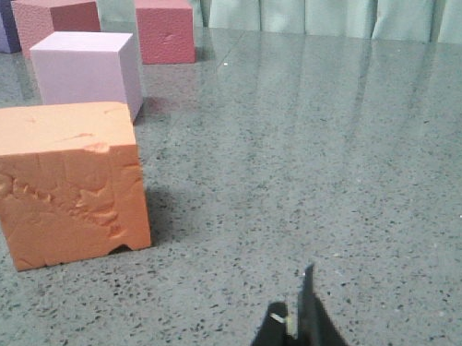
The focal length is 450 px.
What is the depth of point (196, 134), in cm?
36.5
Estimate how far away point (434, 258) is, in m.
0.24
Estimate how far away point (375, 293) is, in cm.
21.6
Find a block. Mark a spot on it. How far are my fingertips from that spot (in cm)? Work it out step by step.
Where the fingertips would meet: at (299, 335), depth ~ 11.7 cm
Block: at (70, 194), depth ~ 20.7 cm
Ahead = object depth - fingertip depth = 20.7 - 11.7 = 9.0 cm
Right of the fingertips ~ -10.1 cm
Down from the fingertips ~ -3.9 cm
Distance = sqrt(ahead**2 + right**2 + down**2) = sqrt(9.0**2 + (-10.1)**2 + (-3.9)**2) = 14.1 cm
